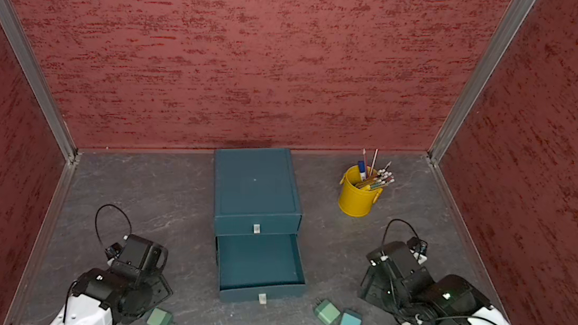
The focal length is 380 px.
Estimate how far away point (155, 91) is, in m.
1.095
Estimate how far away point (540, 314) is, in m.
0.851
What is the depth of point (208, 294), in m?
0.930
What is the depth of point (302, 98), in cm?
111.3
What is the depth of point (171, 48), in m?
0.988
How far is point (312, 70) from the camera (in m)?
1.038
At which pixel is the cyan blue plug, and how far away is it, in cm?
(350, 324), 86.7 cm
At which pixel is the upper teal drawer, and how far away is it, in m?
(235, 224), 0.828 m
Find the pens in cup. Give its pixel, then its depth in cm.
(376, 177), 95.1 cm
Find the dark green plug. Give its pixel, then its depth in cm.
(159, 318), 86.8 cm
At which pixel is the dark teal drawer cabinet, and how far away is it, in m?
(261, 227), 0.831 m
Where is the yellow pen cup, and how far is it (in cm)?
(356, 201), 103.9 cm
